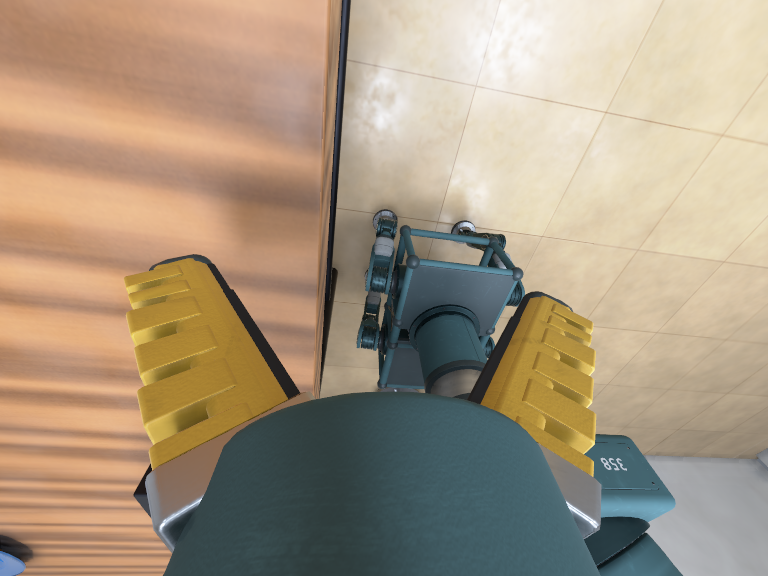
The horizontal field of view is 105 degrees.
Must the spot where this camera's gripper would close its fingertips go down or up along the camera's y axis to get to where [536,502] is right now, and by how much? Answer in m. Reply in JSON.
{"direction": "down", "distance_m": 0.021}

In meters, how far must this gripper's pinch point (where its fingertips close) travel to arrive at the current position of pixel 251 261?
0.083

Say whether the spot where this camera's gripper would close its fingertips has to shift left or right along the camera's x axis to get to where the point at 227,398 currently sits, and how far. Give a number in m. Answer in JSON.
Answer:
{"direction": "left", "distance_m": 0.027}

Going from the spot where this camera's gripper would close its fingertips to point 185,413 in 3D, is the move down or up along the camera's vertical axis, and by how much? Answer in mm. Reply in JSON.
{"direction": "down", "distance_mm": 17}

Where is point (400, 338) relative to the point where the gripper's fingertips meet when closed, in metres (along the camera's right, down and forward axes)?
(0.052, 0.139, 0.739)

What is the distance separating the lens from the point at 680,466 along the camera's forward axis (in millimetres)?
2426

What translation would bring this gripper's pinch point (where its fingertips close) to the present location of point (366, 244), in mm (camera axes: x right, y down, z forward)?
(-68, -185, 1095)

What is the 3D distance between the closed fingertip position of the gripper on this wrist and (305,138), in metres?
0.078

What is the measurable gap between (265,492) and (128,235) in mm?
168

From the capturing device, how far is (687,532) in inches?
79.83

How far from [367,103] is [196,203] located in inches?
37.54

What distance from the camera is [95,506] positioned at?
1.093 feet

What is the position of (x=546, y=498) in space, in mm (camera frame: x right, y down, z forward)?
(23, 29, 41)

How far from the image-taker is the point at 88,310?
17.5cm

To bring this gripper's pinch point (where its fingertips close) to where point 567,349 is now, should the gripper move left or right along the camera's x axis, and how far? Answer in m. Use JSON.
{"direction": "right", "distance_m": 0.058}

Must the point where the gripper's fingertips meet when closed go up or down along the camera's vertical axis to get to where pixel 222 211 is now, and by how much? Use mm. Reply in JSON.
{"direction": "up", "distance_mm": 44}

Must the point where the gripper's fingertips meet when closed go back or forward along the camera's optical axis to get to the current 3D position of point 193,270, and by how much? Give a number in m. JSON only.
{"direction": "back", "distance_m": 0.027}

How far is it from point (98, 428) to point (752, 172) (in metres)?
1.915

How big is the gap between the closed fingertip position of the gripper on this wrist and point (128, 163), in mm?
125

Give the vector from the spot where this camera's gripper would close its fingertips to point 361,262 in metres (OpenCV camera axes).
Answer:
(-0.092, -0.116, 1.144)
